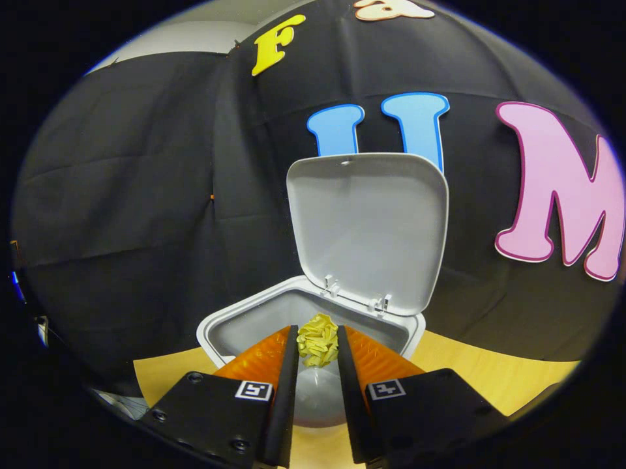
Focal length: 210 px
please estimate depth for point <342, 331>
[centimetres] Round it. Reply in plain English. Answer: The z-distance from the camera to point <342, 331> is 13 centimetres.
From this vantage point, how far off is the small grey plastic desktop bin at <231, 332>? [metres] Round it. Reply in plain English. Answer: The range from the camera to the small grey plastic desktop bin at <231, 332> is 0.24 metres.
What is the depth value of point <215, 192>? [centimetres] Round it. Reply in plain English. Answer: Point <215, 192> has a depth from the camera of 62 centimetres.
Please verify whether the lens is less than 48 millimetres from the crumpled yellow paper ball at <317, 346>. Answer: no
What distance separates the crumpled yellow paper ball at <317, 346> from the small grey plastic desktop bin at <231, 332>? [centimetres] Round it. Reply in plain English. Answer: The crumpled yellow paper ball at <317, 346> and the small grey plastic desktop bin at <231, 332> are 19 centimetres apart.
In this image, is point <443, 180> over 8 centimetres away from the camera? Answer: yes
